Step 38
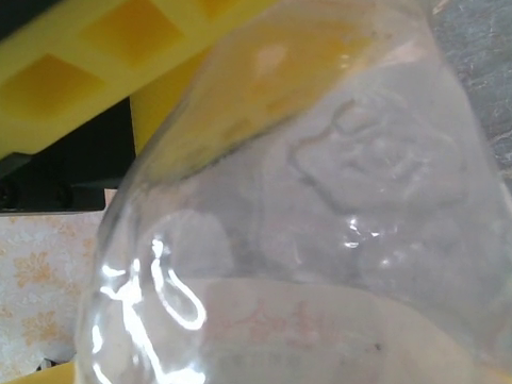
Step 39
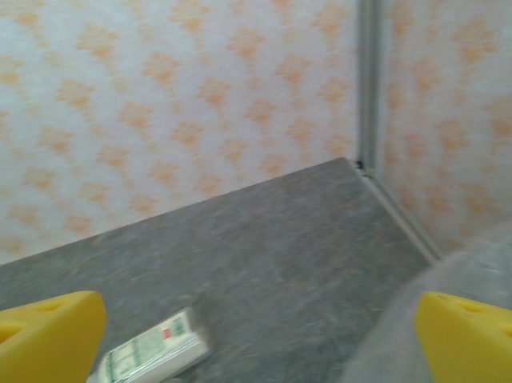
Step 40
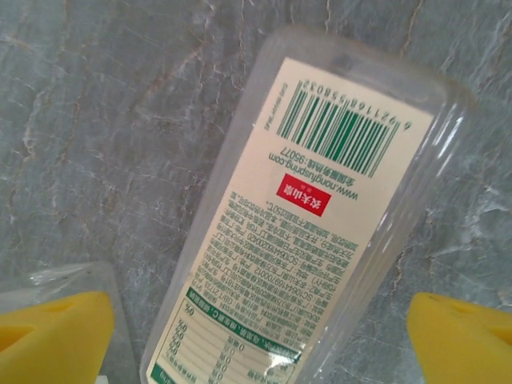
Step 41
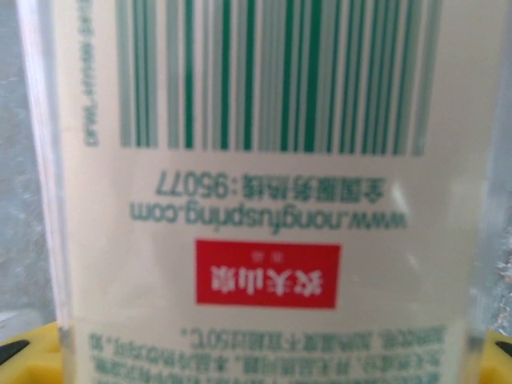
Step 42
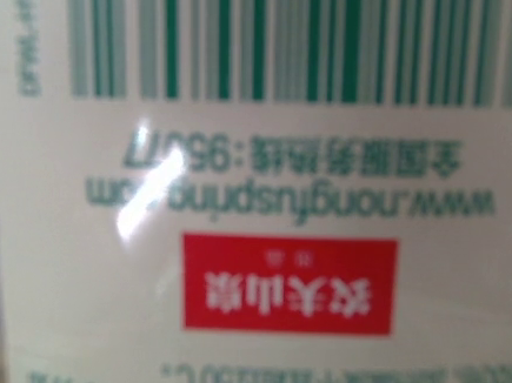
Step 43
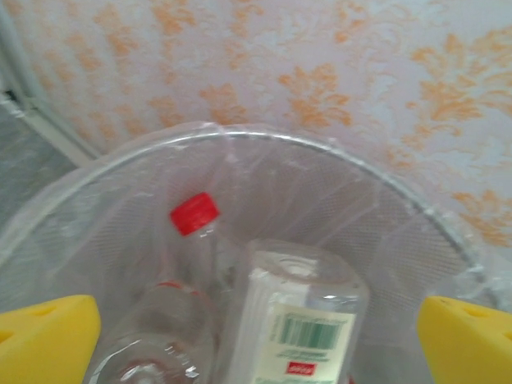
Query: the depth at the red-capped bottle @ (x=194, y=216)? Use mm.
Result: 219 millimetres
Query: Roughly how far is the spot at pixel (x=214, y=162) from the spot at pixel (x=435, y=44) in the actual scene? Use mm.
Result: 138 millimetres
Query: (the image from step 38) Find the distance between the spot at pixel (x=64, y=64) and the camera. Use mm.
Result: 43 millimetres
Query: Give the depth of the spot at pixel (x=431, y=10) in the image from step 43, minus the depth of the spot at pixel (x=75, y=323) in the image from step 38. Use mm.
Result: -493 millimetres
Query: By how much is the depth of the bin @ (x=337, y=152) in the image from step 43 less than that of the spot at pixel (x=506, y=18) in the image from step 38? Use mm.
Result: 175 millimetres
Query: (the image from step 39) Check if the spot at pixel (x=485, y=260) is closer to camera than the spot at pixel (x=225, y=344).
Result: Yes
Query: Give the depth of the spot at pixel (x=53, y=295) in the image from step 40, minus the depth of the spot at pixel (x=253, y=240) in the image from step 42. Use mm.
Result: 145 millimetres
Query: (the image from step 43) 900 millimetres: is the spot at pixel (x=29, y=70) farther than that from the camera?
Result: No
